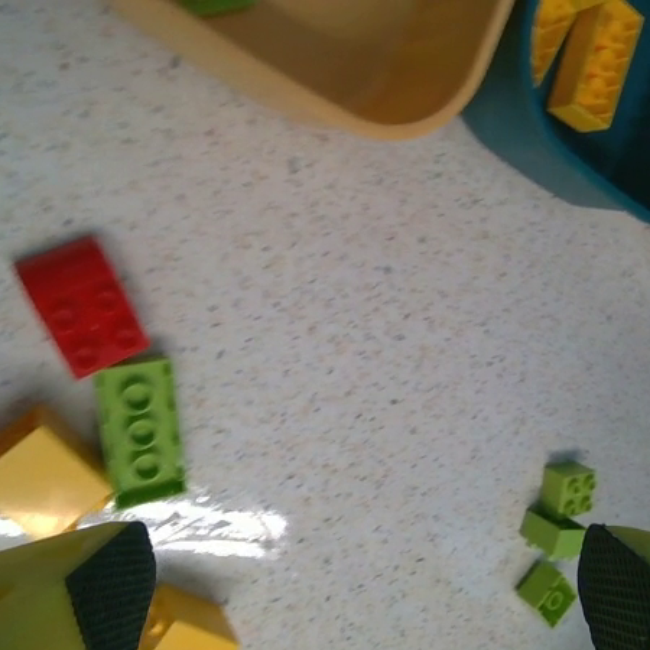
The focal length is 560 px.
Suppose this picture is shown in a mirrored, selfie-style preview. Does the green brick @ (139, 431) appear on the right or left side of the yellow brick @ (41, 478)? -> left
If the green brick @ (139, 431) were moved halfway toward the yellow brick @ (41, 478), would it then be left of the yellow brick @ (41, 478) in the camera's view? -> no
